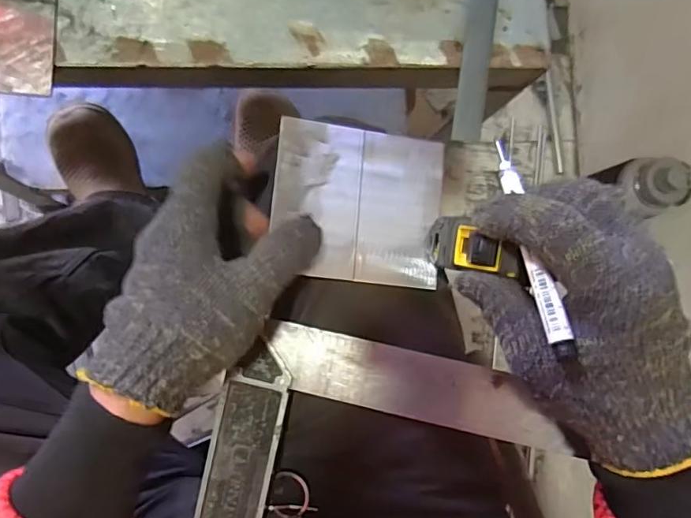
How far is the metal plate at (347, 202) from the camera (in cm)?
34.1
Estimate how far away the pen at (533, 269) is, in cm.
27.3
